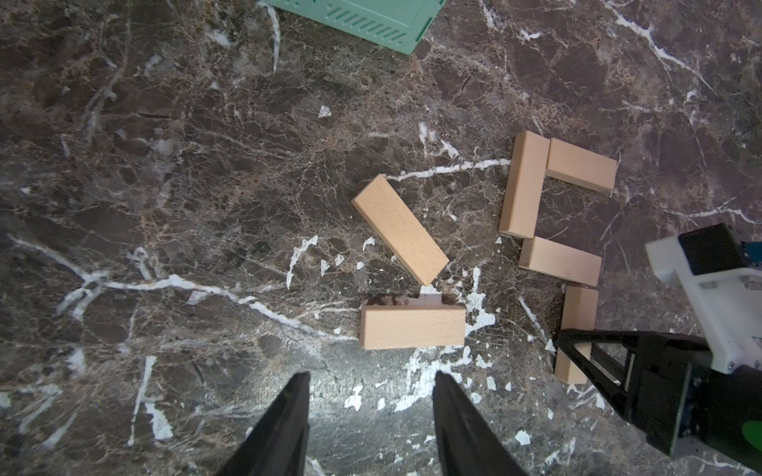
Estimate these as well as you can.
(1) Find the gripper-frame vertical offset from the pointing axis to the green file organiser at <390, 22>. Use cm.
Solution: Up: 13.1 cm
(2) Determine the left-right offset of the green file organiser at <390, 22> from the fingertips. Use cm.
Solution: Right: 1.3 cm
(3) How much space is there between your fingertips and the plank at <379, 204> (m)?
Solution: 0.134 m
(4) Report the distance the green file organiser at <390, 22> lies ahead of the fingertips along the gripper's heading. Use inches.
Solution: 7.0 in
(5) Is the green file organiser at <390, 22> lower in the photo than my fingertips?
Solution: No
